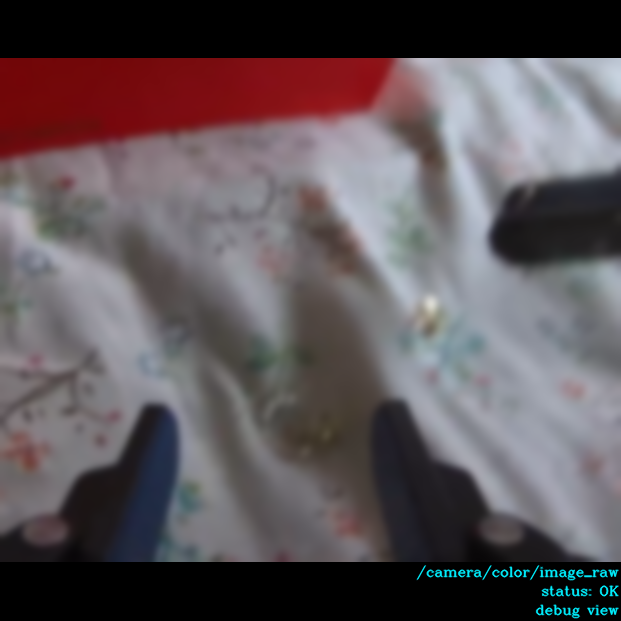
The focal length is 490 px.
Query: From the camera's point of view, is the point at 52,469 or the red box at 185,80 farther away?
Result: red box at 185,80
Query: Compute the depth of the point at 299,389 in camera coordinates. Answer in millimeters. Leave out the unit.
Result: 180
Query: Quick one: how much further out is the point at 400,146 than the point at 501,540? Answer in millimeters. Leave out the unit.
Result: 182
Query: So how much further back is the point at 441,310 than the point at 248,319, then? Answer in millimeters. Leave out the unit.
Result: 31
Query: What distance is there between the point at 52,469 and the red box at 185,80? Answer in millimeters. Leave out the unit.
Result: 143
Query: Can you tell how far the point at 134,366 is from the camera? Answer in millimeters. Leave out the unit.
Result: 163
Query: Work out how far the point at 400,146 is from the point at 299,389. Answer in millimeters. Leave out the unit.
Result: 133
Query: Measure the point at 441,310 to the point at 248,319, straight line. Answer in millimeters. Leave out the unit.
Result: 76
